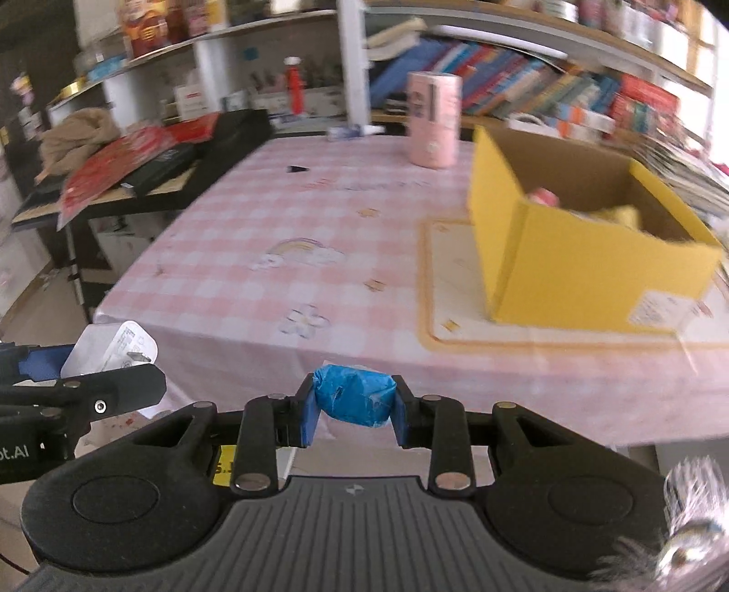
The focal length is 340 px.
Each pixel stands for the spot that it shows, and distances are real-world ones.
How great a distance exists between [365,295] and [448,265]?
0.098m

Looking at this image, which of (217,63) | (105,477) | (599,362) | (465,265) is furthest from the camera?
(217,63)

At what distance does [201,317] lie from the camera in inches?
12.50

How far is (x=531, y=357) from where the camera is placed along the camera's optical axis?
0.846ft

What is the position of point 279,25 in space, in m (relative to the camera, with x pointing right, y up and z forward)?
(-0.200, 0.780, 0.710)

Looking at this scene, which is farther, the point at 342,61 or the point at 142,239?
the point at 142,239

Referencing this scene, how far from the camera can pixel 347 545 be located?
0.139 feet

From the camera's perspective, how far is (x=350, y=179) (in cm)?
52.1

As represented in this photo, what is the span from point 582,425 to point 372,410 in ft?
1.027

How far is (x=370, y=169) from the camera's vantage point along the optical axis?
552 millimetres

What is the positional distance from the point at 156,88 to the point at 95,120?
30.1 centimetres

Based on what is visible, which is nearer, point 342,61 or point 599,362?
point 599,362

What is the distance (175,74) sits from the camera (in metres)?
0.904

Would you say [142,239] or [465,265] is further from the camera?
[142,239]

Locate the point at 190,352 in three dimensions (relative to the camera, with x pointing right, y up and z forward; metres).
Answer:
(-0.167, -0.052, 0.323)

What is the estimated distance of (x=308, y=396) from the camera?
0.104 meters

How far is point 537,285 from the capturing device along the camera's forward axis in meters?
0.247

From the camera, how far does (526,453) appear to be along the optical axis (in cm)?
6.1

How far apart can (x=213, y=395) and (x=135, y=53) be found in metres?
0.976

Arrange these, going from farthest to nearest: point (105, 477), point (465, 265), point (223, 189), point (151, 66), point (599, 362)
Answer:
1. point (151, 66)
2. point (223, 189)
3. point (465, 265)
4. point (599, 362)
5. point (105, 477)

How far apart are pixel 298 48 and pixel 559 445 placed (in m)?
1.119

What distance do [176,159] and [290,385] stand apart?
0.529 meters

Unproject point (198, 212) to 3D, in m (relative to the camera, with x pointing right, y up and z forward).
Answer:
(-0.239, 0.140, 0.487)
